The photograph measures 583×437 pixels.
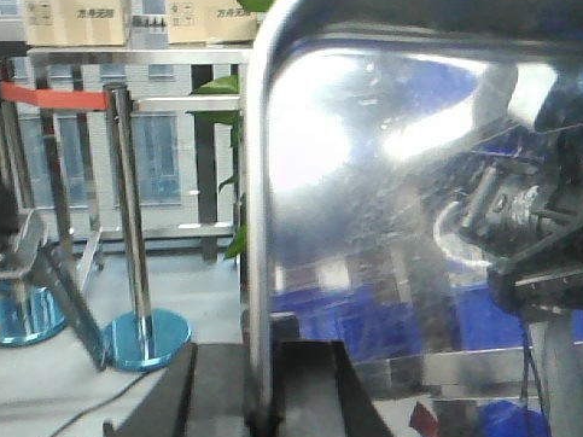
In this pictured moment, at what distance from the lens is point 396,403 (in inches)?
9.58

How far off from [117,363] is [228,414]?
5.998ft

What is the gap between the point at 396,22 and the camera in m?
0.168

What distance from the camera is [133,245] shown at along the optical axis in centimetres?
172.6

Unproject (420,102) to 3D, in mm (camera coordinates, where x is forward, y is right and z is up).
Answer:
(191, 41, 37)

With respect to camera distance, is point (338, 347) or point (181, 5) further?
point (181, 5)

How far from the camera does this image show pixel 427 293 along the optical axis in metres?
0.217

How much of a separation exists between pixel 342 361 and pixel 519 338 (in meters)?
0.216

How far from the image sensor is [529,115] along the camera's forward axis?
0.226 meters

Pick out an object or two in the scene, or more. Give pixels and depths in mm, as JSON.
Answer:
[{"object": "silver tray", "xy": [424, 185], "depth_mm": 219}]

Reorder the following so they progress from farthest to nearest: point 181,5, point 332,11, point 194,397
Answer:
point 181,5 → point 332,11 → point 194,397

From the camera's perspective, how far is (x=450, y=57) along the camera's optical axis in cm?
19.1

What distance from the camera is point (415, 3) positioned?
15.7cm

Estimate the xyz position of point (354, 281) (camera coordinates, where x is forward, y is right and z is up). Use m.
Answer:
(0.188, 0.020, -0.020)

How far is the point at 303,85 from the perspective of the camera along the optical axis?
16.9 cm

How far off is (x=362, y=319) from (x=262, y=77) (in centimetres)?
11.2

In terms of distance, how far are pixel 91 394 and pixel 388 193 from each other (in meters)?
1.710

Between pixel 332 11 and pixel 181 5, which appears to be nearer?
pixel 332 11
